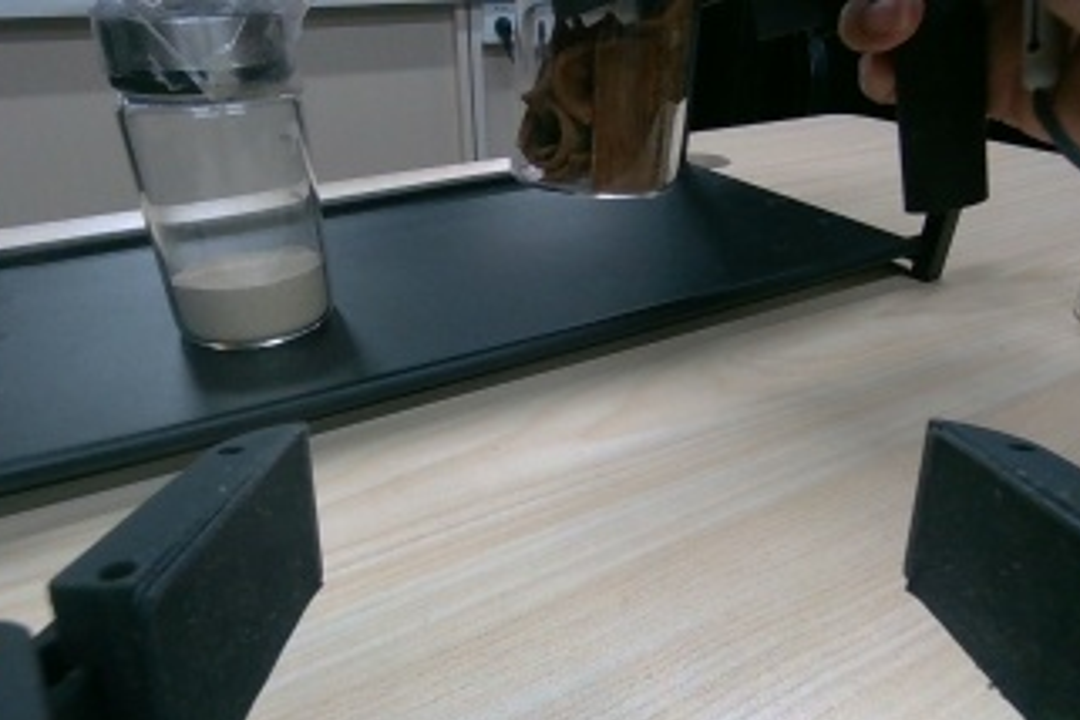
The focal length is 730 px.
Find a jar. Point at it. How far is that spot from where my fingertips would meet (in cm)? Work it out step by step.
Where the fingertips would meet: at (616, 452), depth ≈ 11.4 cm
Jar: at (200, 62), depth ≈ 21.2 cm
Forward = object depth - fingertip depth = 21.2 - 11.4 = 9.8 cm
Right of the fingertips ≈ -11.3 cm
Down from the fingertips ≈ -10.8 cm
Straight-line distance = √(forward² + right² + down²) = √(9.8² + (-11.3)² + (-10.8)²) = 18.4 cm
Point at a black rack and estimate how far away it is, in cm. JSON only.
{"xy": [499, 277], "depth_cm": 31.9}
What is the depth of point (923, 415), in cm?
24.2
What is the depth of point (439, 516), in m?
0.201
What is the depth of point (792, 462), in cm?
22.1
